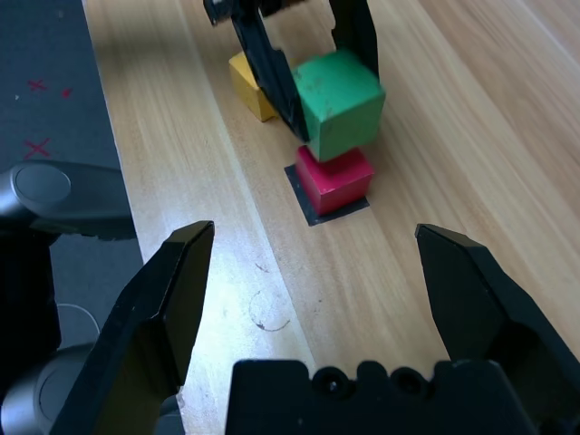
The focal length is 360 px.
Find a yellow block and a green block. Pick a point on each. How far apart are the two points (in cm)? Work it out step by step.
Yellow block: pixel (248, 91), depth ~ 27.9 cm
Green block: pixel (341, 92), depth ~ 18.5 cm
Gap across the image ~ 6.7 cm
Depth gap = 27.9 - 18.5 = 9.4 cm
Total distance = sqrt(gap across the image**2 + depth gap**2) = sqrt(6.7**2 + 9.4**2) = 11.5 cm
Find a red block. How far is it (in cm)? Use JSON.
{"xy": [337, 181], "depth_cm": 23.4}
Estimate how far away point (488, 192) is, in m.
0.267
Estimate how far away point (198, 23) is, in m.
0.345
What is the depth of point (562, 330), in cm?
22.8
